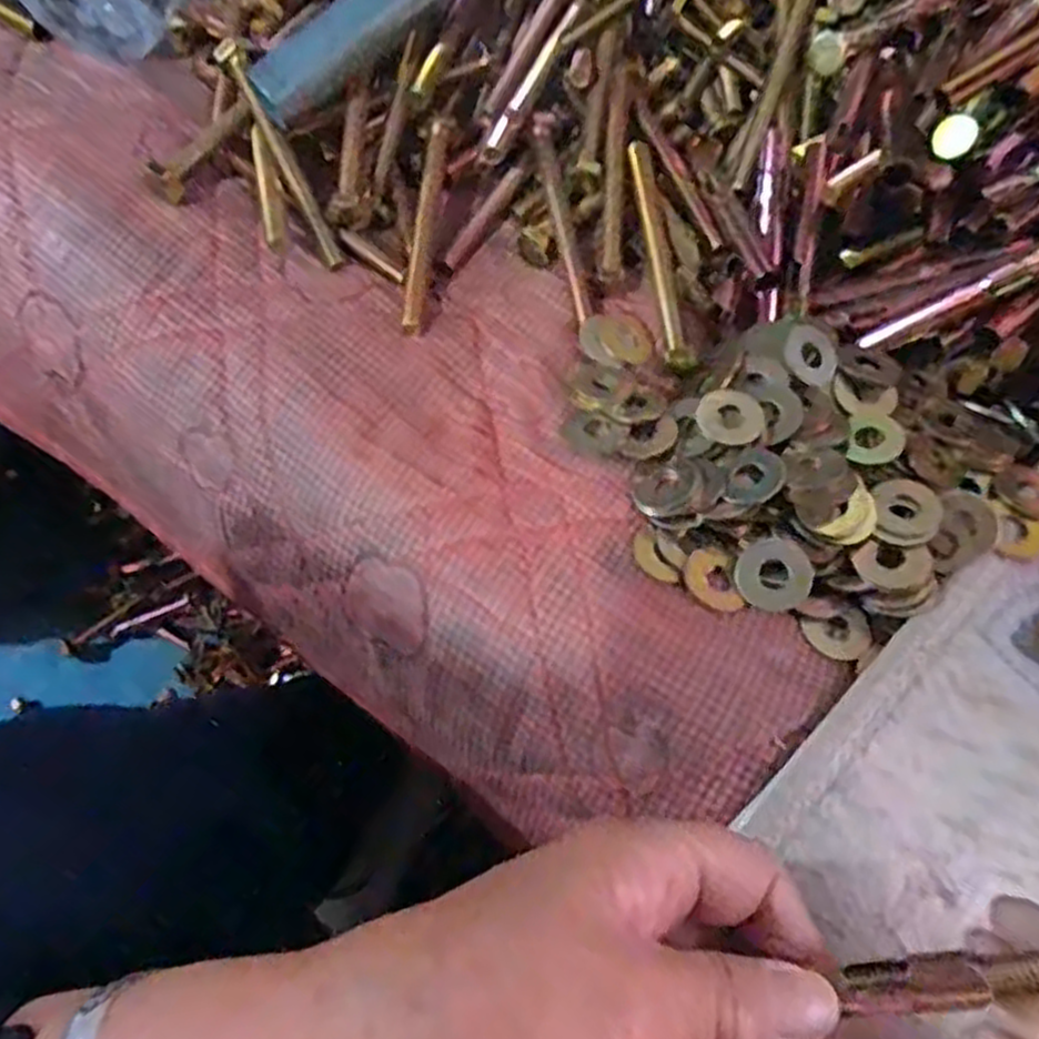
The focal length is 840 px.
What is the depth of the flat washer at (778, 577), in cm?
28.9
